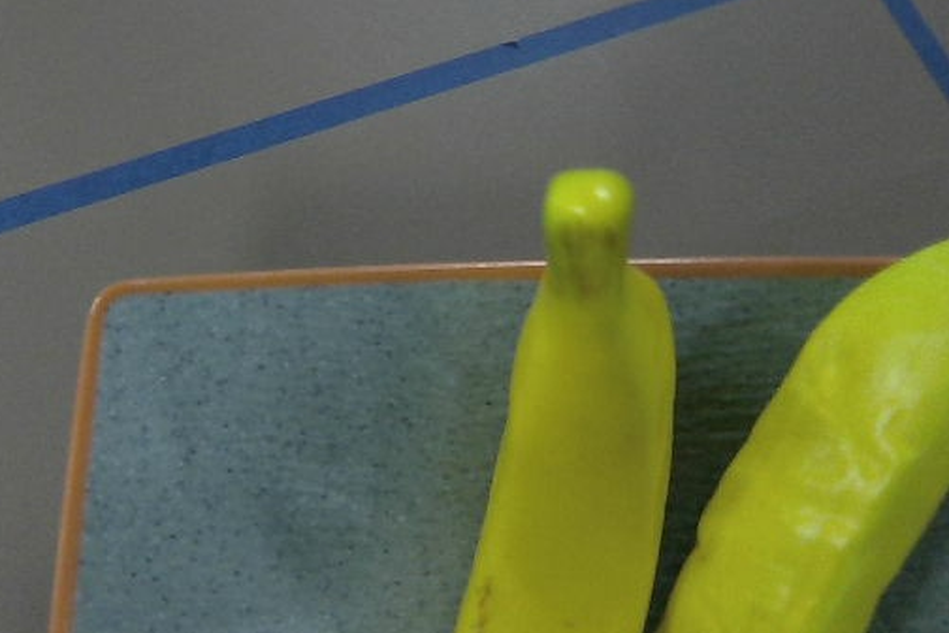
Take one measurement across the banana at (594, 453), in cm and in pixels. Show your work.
Real size ~ 3.2 cm
Endpoints: (503, 434), (669, 470)
Size in pixels = sqrt((669 - 503)**2 + (470 - 434)**2) = 170 px
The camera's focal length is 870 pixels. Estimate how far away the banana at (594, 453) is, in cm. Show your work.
Distance = focal length * real size / size in pixels = 870 * 3.2 / 170 = 16.4 cm
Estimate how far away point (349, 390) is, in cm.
19.5
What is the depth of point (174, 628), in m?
0.18
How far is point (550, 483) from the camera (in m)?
0.16
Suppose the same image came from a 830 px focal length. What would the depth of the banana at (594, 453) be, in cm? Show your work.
Distance = focal length * real size / size in pixels = 830 * 3.2 / 170 = 15.6 cm
